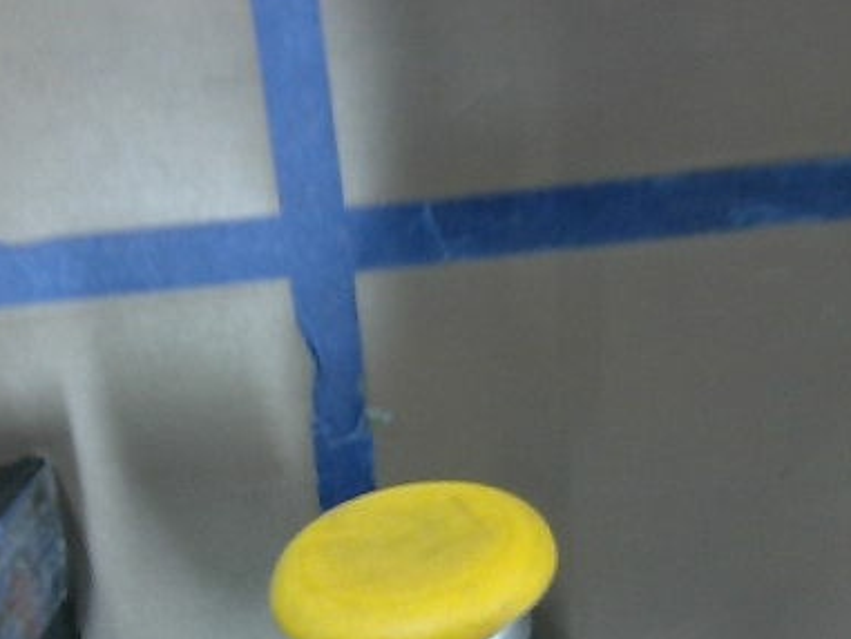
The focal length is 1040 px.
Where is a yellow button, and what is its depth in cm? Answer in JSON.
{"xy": [409, 573], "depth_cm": 14.0}
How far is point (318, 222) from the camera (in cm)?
19.9
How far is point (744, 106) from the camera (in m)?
0.197
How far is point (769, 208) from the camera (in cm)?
20.1
